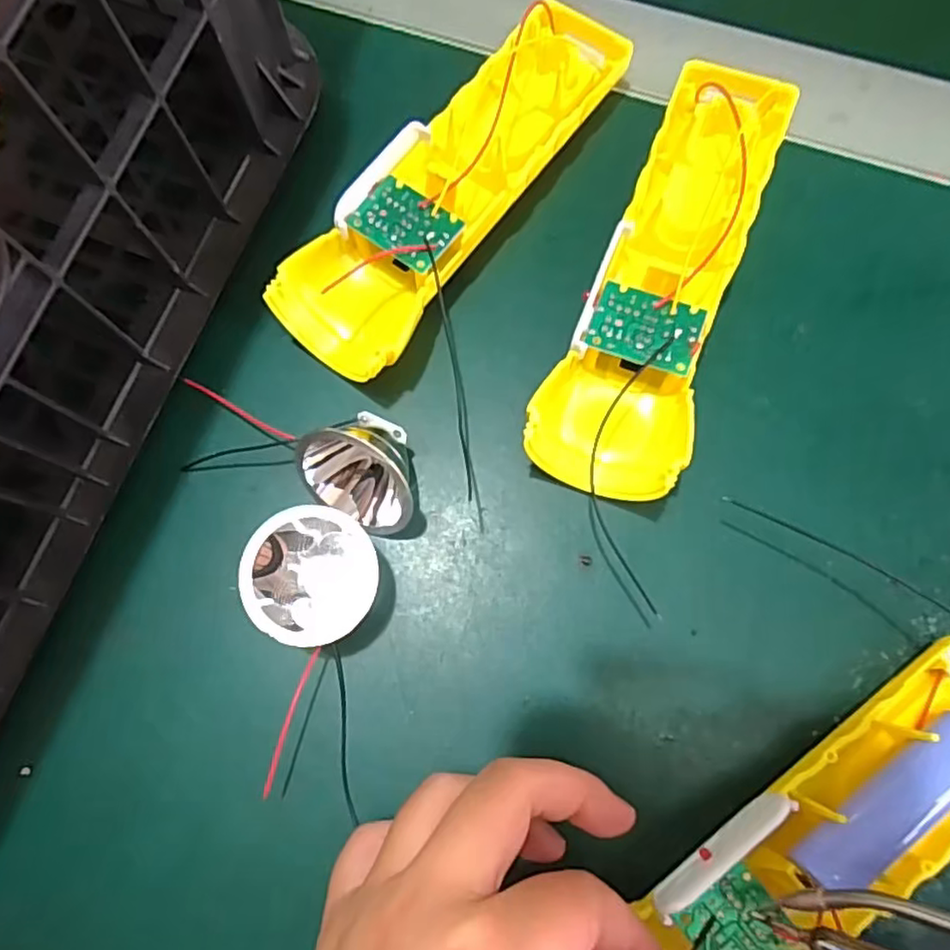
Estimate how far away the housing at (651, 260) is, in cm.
23.0
